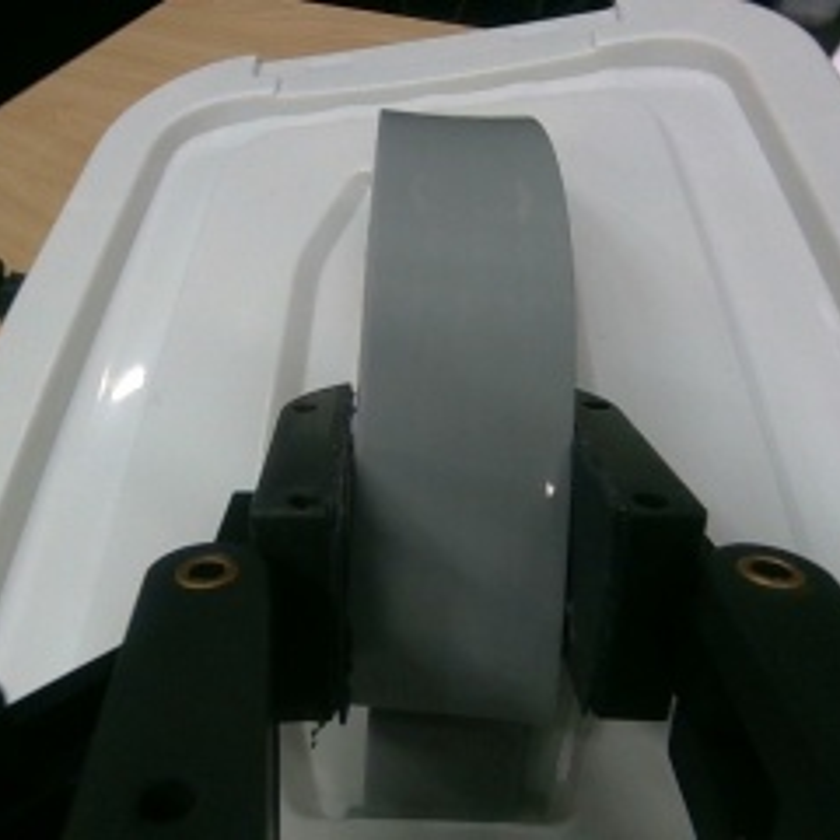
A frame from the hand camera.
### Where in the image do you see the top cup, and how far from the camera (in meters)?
I don't see the top cup anywhere in the frame.

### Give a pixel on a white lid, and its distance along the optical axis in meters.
743,351, 0.136 m

